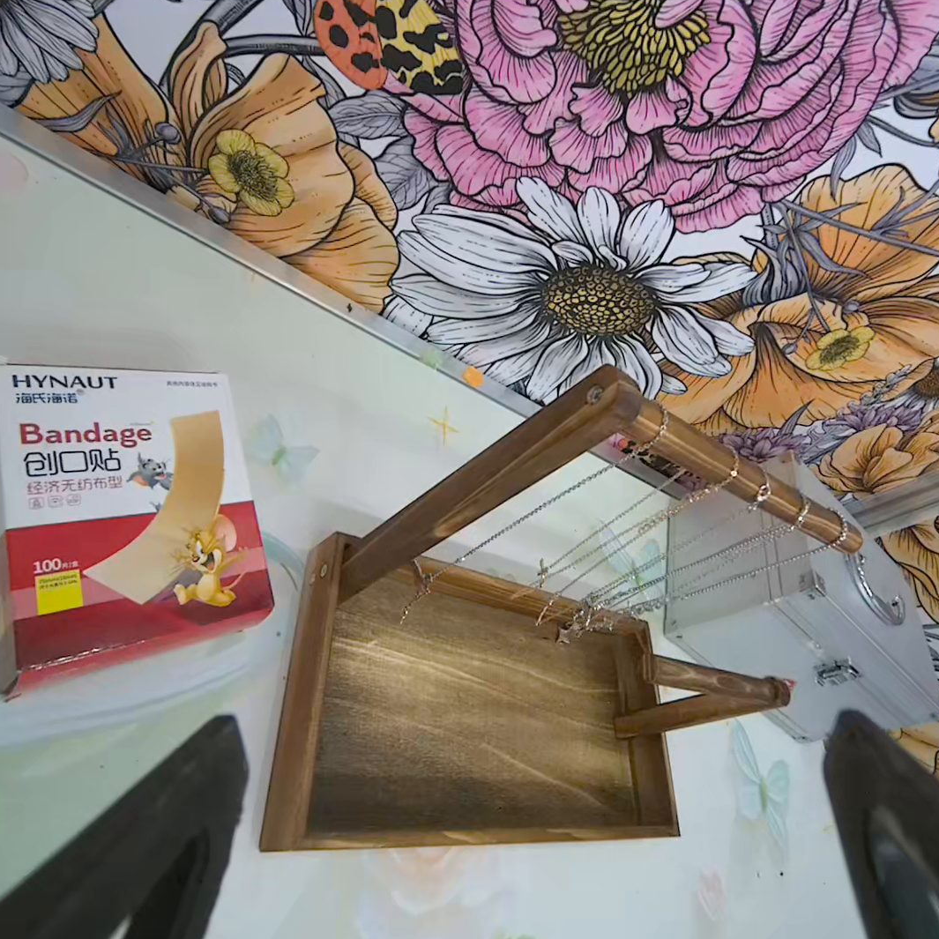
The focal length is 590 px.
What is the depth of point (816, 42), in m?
0.374
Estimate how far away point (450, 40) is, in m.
0.364
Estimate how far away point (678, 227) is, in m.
0.476
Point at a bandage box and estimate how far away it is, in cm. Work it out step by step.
Pixel: (130, 566)
Endpoints: (115, 369), (137, 657)
Size in pixels = √((137 - 115)² + (657 - 369)²) = 289 px
Real size ≈ 13.3 cm
Depth = focal length × real size / size in pixels = 590 × 13.3 / 289 = 27.2 cm
